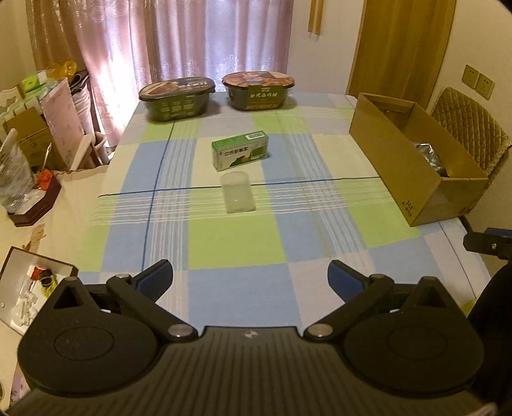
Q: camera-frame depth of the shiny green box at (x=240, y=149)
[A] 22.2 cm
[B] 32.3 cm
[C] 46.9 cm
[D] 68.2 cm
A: C
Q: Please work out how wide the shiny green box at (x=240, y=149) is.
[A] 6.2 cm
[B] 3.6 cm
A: A
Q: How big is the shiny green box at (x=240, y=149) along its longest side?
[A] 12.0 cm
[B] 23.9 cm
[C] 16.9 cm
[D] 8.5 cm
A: A
